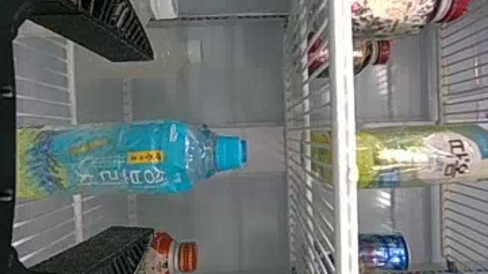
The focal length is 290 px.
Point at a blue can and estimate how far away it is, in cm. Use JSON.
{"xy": [383, 247], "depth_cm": 38.3}
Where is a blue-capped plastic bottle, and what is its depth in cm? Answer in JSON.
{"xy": [143, 157], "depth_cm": 23.8}
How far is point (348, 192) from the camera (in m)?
0.197
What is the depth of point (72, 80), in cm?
34.4
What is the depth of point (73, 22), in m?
0.130
